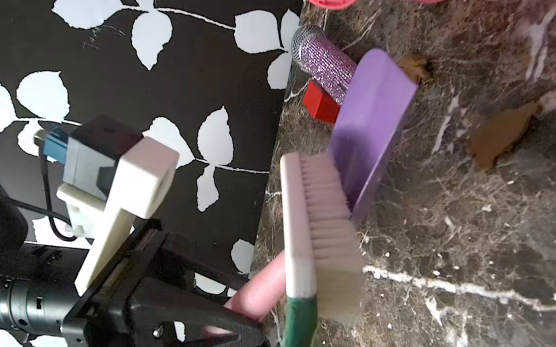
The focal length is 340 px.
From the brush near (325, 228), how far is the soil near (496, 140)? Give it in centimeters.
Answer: roughly 13.7 cm
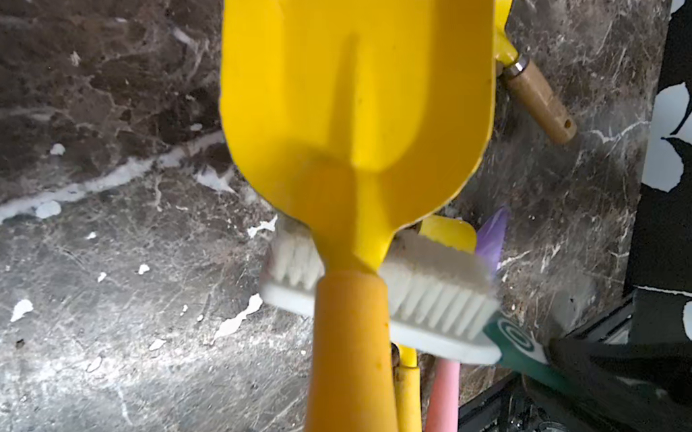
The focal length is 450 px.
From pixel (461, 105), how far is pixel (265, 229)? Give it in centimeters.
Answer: roughly 13.7 cm
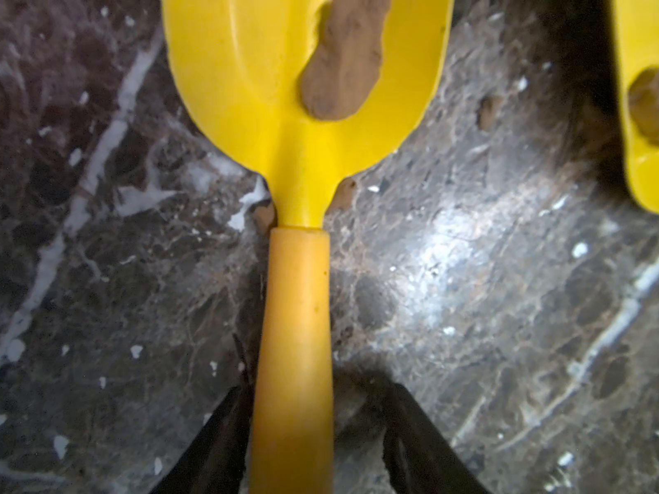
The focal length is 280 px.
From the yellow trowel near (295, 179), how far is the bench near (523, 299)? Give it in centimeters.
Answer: roughly 8.4 cm
